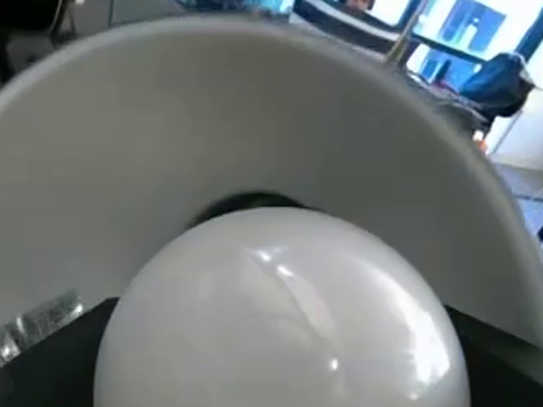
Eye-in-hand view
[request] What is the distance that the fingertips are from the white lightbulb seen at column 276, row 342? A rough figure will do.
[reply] 4 cm
